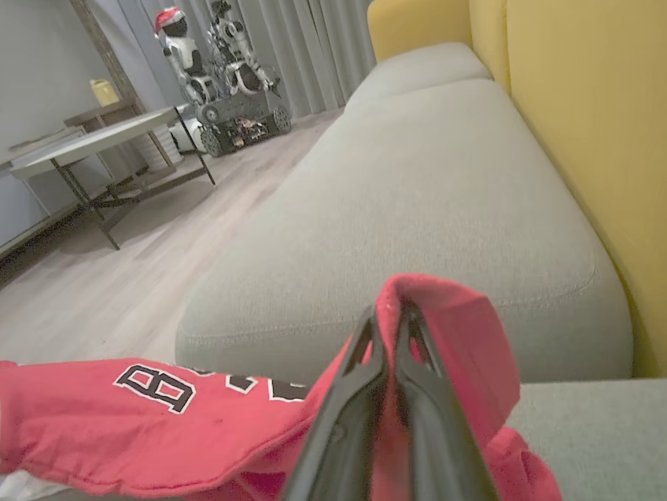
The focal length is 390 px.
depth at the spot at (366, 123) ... 1053mm
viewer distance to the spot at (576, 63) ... 521mm
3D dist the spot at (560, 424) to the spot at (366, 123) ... 950mm
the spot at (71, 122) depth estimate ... 2665mm
